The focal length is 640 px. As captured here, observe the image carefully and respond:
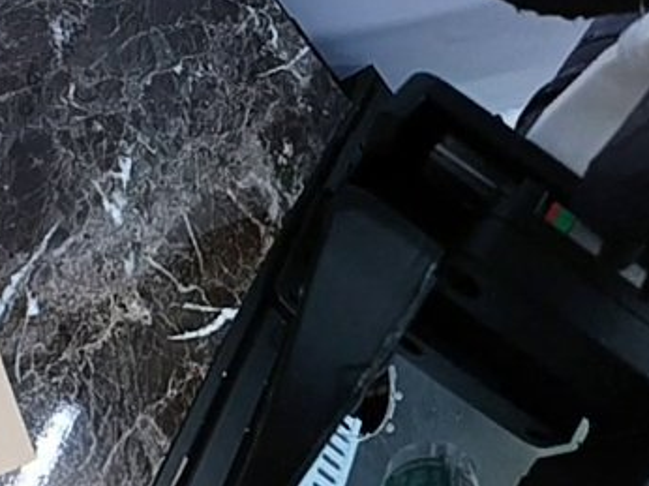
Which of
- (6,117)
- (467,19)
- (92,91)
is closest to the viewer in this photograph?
(6,117)

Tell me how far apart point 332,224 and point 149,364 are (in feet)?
0.846

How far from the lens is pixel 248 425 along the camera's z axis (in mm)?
367

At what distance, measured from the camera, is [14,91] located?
12.31 inches

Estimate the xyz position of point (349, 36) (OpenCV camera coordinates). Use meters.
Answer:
(0.023, -0.203, 0.615)

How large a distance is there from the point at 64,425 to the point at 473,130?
25.2cm

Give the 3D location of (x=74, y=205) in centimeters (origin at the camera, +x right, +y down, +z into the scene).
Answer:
(-13.3, -1.8, 32.6)

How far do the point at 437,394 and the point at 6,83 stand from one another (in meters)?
0.403

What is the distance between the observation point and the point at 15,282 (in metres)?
0.287

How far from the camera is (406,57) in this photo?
2.017 feet

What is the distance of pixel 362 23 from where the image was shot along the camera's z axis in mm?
601

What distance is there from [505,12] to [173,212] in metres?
0.367

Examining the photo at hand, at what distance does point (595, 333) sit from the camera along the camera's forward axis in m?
0.101

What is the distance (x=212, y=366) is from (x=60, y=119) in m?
0.163

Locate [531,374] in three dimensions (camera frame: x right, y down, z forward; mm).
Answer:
(47, 30, 140)

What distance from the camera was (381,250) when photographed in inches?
4.06

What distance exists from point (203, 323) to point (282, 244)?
9.9 cm

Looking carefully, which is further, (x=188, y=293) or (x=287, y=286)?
(x=287, y=286)

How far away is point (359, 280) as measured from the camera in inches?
4.06

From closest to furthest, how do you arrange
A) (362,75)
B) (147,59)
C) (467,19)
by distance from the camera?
(147,59), (467,19), (362,75)

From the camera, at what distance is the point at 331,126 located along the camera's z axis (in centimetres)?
54.5

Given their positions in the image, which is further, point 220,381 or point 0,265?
point 220,381

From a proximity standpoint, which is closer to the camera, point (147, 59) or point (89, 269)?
point (89, 269)
